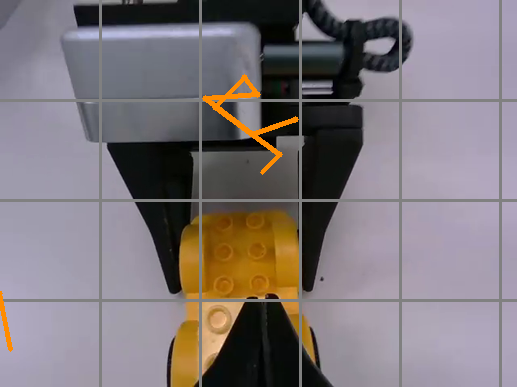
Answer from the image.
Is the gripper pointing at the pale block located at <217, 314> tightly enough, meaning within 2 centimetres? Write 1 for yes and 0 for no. 0
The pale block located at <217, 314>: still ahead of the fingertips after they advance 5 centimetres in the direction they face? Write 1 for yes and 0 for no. 0
